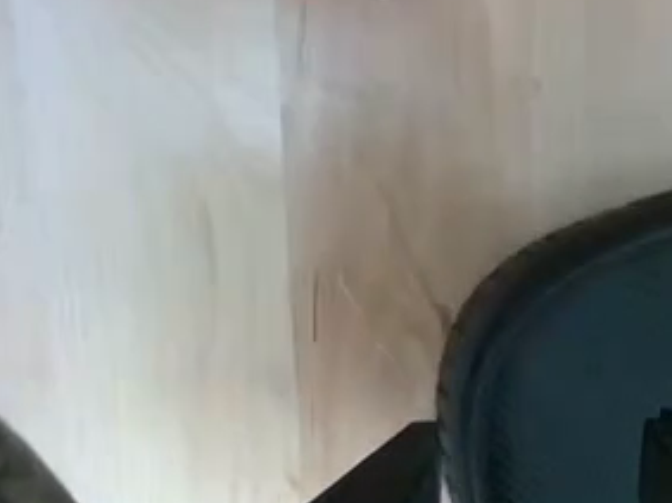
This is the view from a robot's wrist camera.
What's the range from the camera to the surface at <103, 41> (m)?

0.141 metres or so.

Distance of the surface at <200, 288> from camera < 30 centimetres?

Yes.

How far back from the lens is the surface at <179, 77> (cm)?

Roughly 14.0 centimetres.

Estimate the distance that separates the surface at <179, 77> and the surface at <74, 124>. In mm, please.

Looks like 20 millimetres.

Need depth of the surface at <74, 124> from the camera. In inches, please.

5.6 inches, roughly.

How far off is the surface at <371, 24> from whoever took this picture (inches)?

It's roughly 5.4 inches from the lens.

